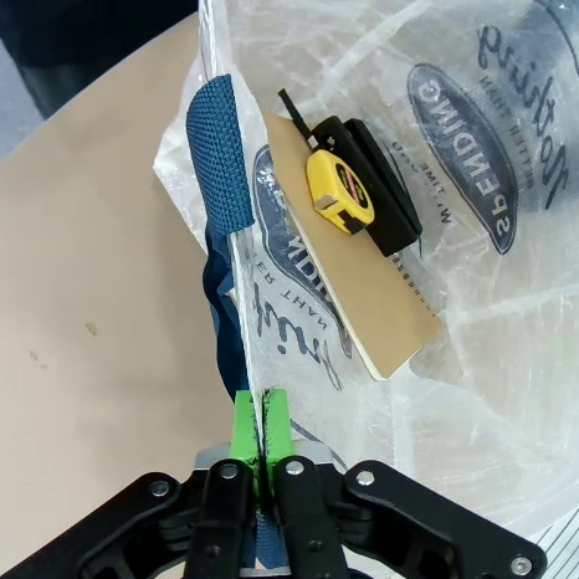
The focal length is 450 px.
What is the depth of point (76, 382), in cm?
34.7
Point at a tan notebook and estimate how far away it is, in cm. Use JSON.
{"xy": [390, 322], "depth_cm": 29.0}
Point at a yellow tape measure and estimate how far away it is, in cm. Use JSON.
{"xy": [341, 200], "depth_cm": 28.6}
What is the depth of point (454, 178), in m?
0.298
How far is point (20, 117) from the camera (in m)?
1.294
